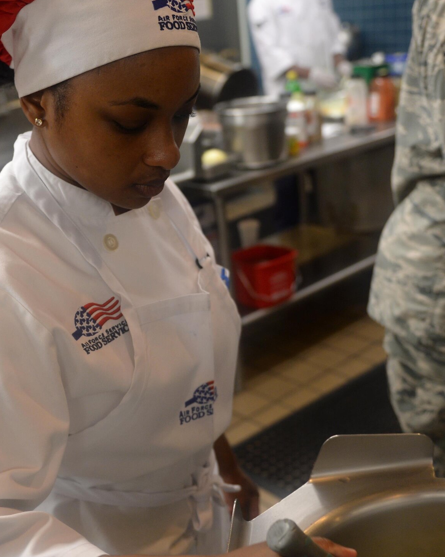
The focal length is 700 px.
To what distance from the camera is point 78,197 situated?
928 mm

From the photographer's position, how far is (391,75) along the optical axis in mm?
3983

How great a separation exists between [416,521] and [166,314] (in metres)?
0.45

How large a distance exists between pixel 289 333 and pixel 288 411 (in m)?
0.81

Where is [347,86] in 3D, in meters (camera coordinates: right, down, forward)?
(0.67, -1.03, 3.80)

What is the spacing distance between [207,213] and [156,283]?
208 centimetres

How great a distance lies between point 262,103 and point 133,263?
2485 millimetres

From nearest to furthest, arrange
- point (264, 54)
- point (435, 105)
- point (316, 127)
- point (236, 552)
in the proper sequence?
point (236, 552) < point (435, 105) < point (316, 127) < point (264, 54)

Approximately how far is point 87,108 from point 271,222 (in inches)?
137

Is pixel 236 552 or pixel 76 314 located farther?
pixel 76 314

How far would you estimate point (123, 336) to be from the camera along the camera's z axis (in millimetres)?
916

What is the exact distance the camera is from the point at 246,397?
3141mm

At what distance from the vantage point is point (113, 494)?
3.26ft

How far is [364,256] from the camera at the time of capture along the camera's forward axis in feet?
12.7

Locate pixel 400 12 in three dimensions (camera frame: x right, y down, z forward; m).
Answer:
(1.49, -2.22, 5.94)

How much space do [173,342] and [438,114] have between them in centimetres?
80

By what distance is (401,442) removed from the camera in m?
0.99

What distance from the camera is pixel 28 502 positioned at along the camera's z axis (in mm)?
743

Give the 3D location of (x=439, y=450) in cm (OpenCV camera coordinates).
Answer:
(51, 40, 163)

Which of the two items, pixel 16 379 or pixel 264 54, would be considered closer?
pixel 16 379

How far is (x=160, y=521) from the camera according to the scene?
3.40 feet

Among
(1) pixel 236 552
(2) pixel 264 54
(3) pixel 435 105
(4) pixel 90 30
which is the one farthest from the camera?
(2) pixel 264 54

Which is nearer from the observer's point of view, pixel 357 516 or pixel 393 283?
pixel 357 516
